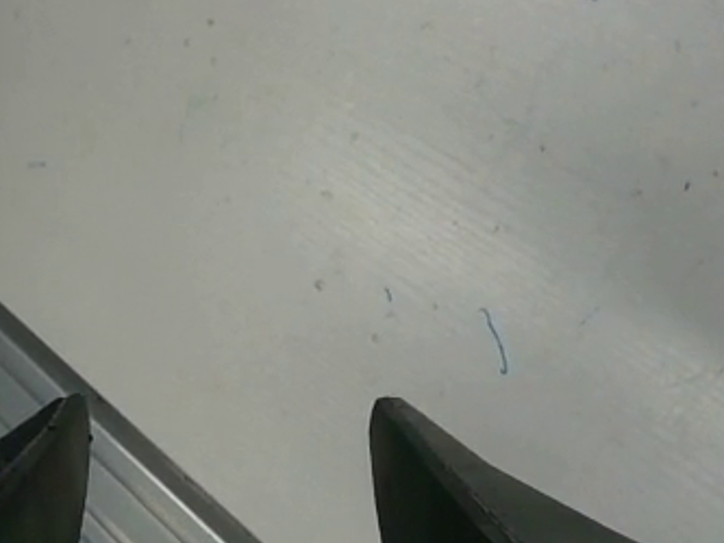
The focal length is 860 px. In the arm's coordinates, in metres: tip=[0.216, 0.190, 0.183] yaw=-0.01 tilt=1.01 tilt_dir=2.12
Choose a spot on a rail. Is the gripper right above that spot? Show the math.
Rail: pixel (177, 533)
Where the gripper would land: (567, 331)
Error right in the picture ~ -0.179 m
Error up in the picture ~ -0.109 m
Picture right, in the arm's axes = (cos(yaw), sin(yaw)) = (cos(-0.01), sin(-0.01)) = (1.000, -0.010)
Picture up, in the arm's axes = (-sin(yaw), cos(yaw)) = (0.010, 1.000)
Move = error right * picture right + error up * picture up = -0.179 * (1.000, -0.010) + (-0.109) * (0.010, 1.000) = (-0.180, -0.107) m
Goal = tip + move = (0.216, 0.190) + (-0.180, -0.107) = (0.036, 0.083) m
Length of the move = sqrt((-0.180)**2 + (-0.107)**2) = 0.209 m
Lined up (within 0.02 m)? 0.209 >= 0.02, so no
